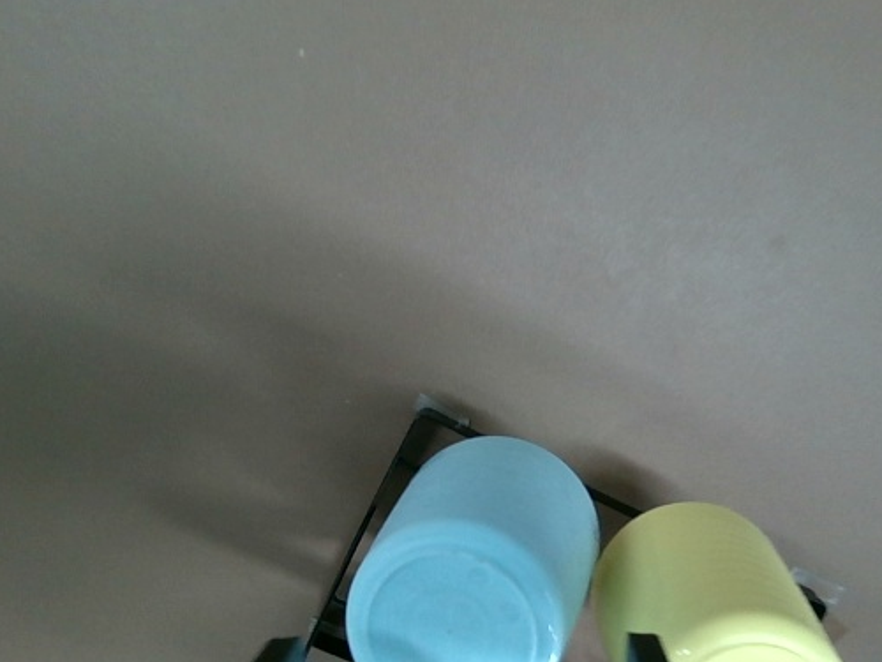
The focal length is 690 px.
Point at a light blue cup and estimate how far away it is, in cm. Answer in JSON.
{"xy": [466, 592], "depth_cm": 17.9}
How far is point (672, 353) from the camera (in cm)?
32.6
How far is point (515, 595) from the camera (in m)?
0.179
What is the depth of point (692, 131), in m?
0.305
